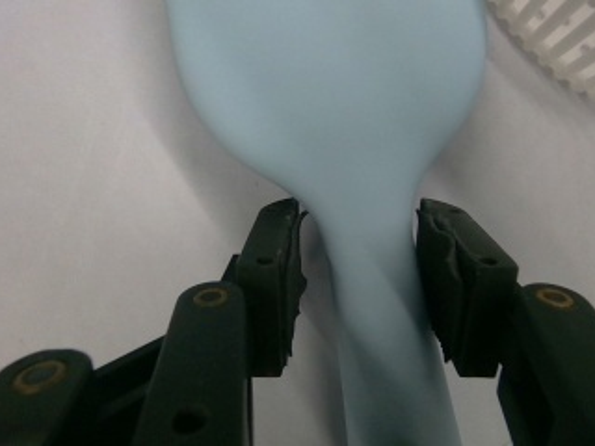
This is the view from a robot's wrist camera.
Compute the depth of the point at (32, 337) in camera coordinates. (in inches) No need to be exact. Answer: About 4 inches.
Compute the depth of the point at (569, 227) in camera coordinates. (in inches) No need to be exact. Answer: About 5 inches.
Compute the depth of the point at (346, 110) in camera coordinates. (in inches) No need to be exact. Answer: About 3 inches.
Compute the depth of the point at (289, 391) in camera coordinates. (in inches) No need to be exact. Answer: About 4 inches.
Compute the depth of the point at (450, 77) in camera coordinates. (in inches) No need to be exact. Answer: About 3 inches.
